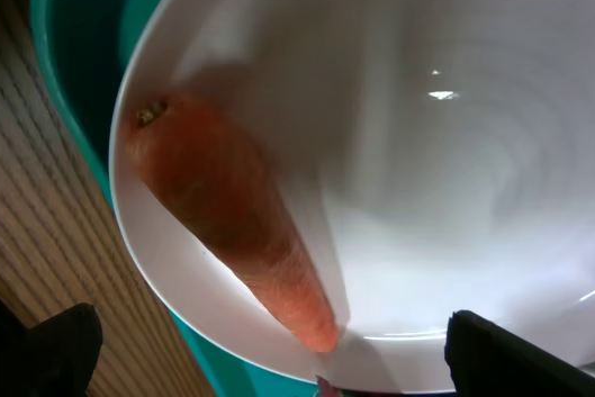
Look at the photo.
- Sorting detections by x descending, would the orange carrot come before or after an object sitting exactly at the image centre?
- After
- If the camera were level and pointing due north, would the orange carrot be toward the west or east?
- West
